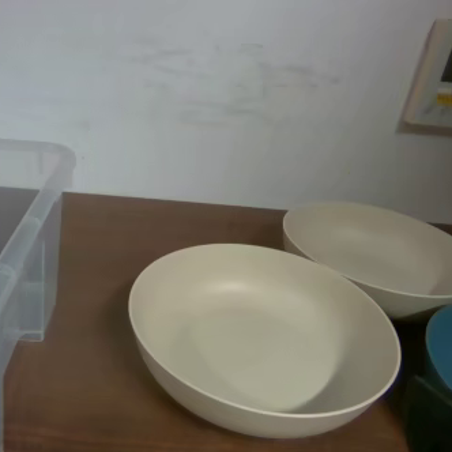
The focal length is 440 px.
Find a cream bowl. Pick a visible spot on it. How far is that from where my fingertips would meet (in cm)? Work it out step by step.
Where the fingertips would meet: pixel (170, 405), depth ≈ 9.5 cm
Cream bowl: pixel (267, 339), depth ≈ 37.4 cm
Ahead = object depth - fingertip depth = 37.4 - 9.5 = 27.9 cm
Right of the fingertips ≈ 8.1 cm
Down from the fingertips ≈ 4.7 cm
Straight-line distance = sqrt(ahead^2 + right^2 + down^2) = sqrt(27.9^2 + 8.1^2 + 4.7^2) = 29.4 cm
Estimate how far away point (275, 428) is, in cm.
25.5
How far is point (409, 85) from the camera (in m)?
0.549
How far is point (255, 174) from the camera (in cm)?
60.8
